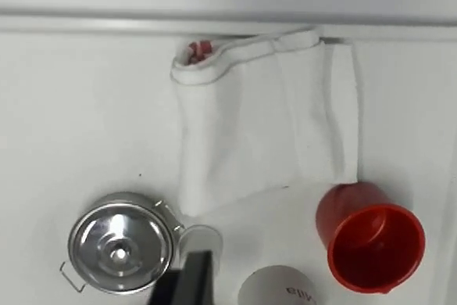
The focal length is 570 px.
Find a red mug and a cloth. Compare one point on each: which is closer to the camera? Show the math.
Red mug: pixel (369, 231), depth ≈ 60.5 cm
Cloth: pixel (265, 88), depth ≈ 50.6 cm
Comparison: 50.6 < 60.5
Closer to the camera: cloth
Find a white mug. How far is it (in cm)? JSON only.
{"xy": [279, 299], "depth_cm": 55.5}
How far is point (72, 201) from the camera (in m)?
0.559
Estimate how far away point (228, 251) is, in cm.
59.9
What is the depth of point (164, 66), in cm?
52.1
